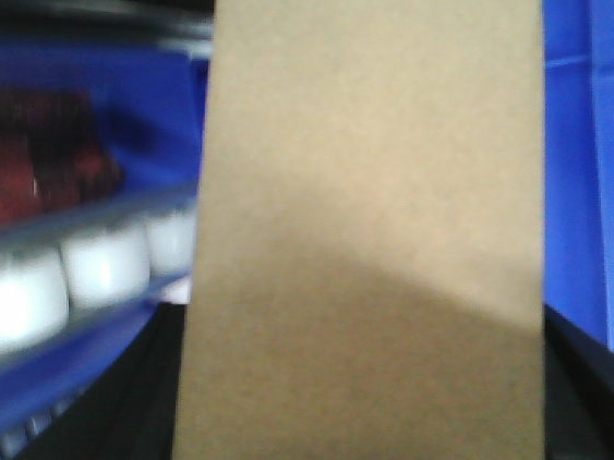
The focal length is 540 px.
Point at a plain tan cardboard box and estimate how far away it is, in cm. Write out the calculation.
Location: (369, 209)
Endpoints: (199, 208), (542, 208)
Size in pixels = 542 - 199 = 343 px
Physical size ≈ 5.3 cm
Distance from the camera = focal length * physical size / size in pixels = 540 * 5.3 / 343 = 8.3 cm
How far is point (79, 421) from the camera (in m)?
0.074
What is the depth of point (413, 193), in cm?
8.0
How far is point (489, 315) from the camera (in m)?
0.081
